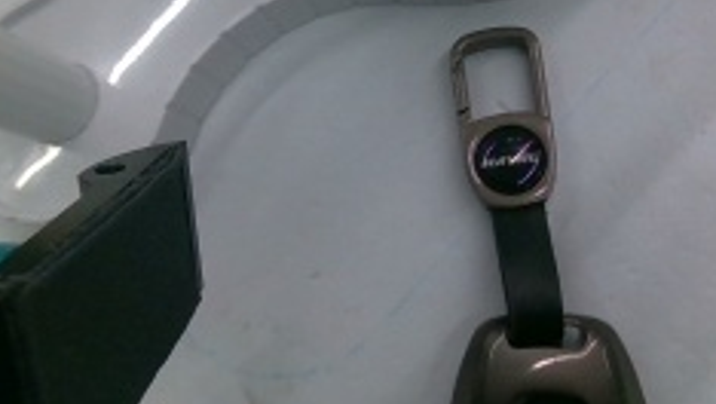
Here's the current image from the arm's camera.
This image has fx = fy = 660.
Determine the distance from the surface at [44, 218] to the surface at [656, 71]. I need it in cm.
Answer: Roughly 14.4 cm
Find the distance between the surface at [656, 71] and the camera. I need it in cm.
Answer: Roughly 14.5 cm
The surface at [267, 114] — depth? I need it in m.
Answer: Roughly 0.164 m
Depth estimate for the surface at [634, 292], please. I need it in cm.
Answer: Roughly 14.0 cm
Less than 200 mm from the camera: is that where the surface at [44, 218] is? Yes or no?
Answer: Yes
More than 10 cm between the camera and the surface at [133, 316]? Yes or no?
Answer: No
